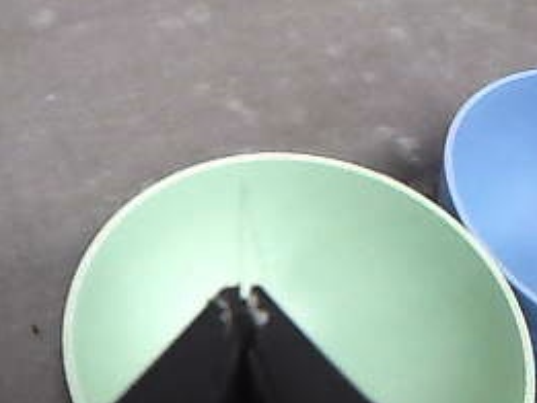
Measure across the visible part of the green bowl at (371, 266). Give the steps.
True span ≈ 14.9 cm
Edges: (78, 268), (529, 343)
Apparent span = √((529 - 78)² + (343 - 268)²) = 457 px
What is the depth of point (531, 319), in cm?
33.1
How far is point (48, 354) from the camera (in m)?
0.368
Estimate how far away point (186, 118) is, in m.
0.469
